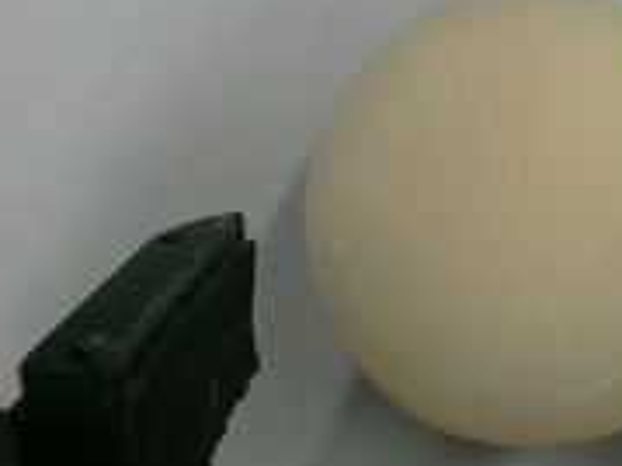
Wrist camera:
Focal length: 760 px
Prompt: How far does the camera sit from the spot at (311, 352)? Report lengths in millimeters. A rough figure will do.
Response: About 139 mm.

Prompt: The spot at (449, 144) — depth? Report lengths in millimeters. A rough figure will do.
Response: Maybe 99 mm.

Prompt: I wonder if the spot at (36, 321) is further away from the camera than the spot at (564, 165). Return a boolean.
Response: True

Prompt: Now determine: the spot at (185, 206) or the spot at (616, 318), which is farther from the camera?
Response: I think the spot at (185, 206).

